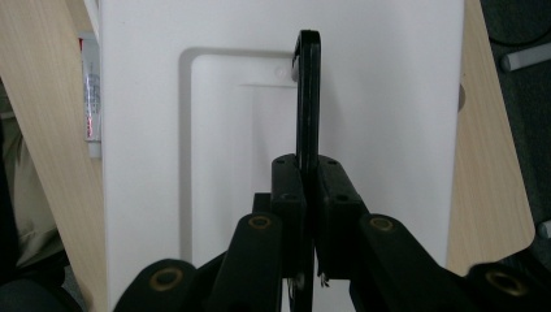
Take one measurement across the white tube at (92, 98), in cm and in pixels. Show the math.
Real span ≈ 13.7 cm
Endpoints: (89, 32), (95, 157)
Span in pixels = √((95 - 89)² + (157 - 32)²) = 125 px
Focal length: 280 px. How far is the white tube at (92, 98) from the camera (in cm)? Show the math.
Distance from the camera = focal length × real span / span in pixels = 280 × 13.7 / 125 = 30.7 cm
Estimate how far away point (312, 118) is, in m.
0.09
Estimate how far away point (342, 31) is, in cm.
11.8
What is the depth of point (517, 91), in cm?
117.6
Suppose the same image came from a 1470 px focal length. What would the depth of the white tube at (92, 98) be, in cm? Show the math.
Distance from the camera = focal length × real span / span in pixels = 1470 × 13.7 / 125 = 161.1 cm
